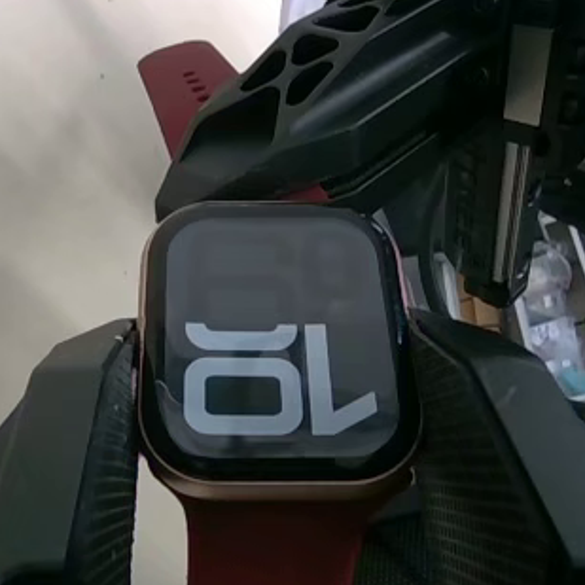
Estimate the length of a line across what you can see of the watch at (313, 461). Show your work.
True span ≈ 3.0 cm
Opposite edges: (148, 461), (411, 461)
Span in the image = 411 - 148 = 263 px
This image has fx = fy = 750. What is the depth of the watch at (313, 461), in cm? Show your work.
Depth = focal length × true span / span in the image = 750 × 3.0 / 263 = 8.6 cm
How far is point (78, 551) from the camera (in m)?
0.061
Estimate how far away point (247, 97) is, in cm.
11.6
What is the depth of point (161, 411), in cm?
8.8
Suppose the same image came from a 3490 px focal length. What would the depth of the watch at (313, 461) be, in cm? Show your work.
Depth = focal length × true span / span in the image = 3490 × 3.0 / 263 = 39.8 cm
